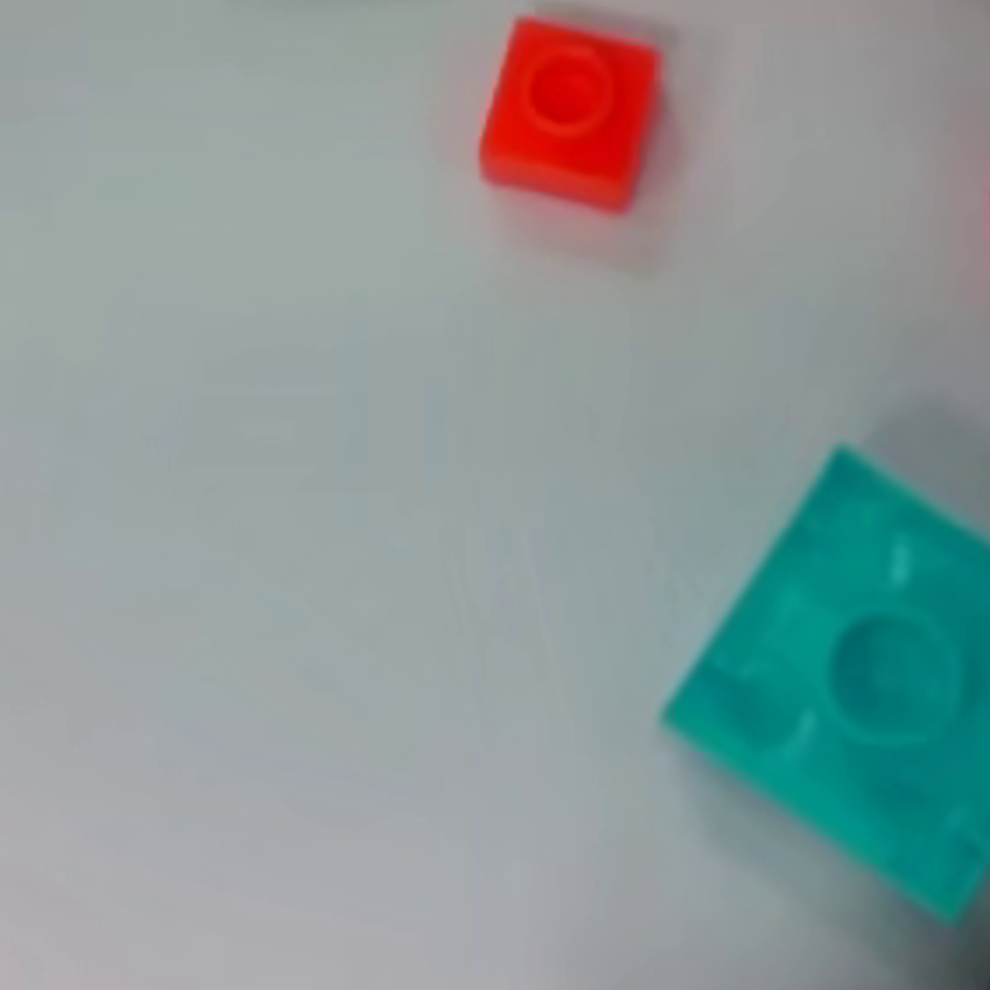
- Tap the red block at (568,127) on its left side, camera view. Does the red block at (568,127) end up closer or farther, relative to the blue block at (900,683)?
= closer
- Should the robot plan a wider path for the red block at (568,127) than for the blue block at (900,683)?
= no
- In a horizontally mirrored copy of this shot, the blue block at (900,683) sits on which side of the red block at (568,127), left or right?
= left
